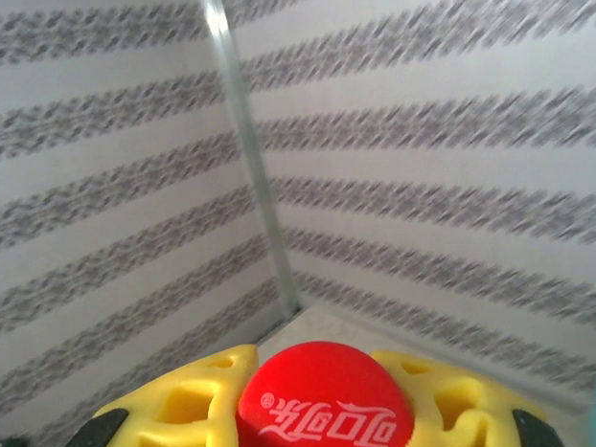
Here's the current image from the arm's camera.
### How far off is the surface at (355, 276) from whoever took this picture? Use a full sentence.
Seen from the camera, the surface at (355, 276) lies at a depth of 34.1 inches.

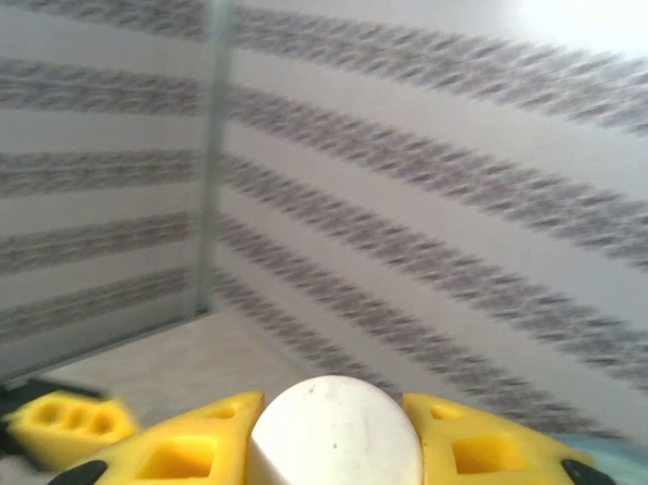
### How far off is the surface at (100, 13) from whoever took this picture? Use a full sentence.
Seen from the camera, the surface at (100, 13) lies at a depth of 25.9 inches.

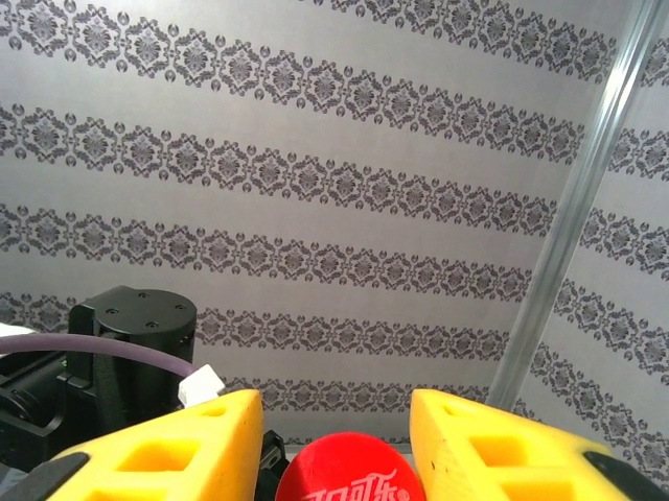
### How far off is the surface at (12, 288) from whoever took this picture? Use a full sentence.
Seen from the camera, the surface at (12, 288) lies at a depth of 23.3 inches.

